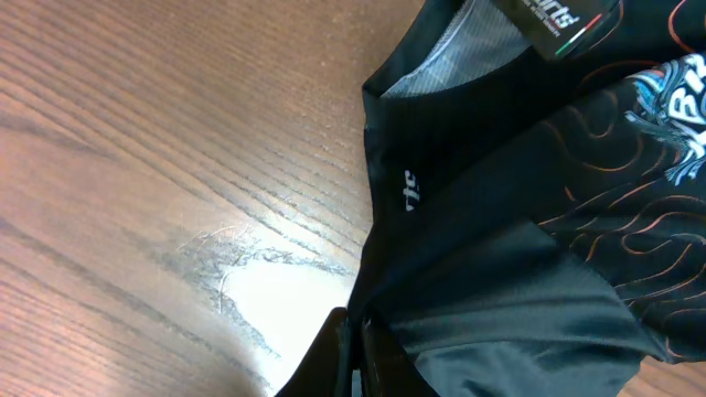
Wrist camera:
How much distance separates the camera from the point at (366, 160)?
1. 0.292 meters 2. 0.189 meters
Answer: 2
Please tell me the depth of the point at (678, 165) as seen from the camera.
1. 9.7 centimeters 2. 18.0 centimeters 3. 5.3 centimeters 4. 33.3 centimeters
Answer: 2
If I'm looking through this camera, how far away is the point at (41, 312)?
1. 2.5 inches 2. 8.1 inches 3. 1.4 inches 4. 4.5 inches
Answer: 2
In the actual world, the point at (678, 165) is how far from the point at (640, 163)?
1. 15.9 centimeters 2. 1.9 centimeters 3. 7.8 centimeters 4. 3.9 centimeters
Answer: 2
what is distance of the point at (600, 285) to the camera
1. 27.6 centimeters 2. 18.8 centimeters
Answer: 2
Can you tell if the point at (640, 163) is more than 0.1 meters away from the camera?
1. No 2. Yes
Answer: 2
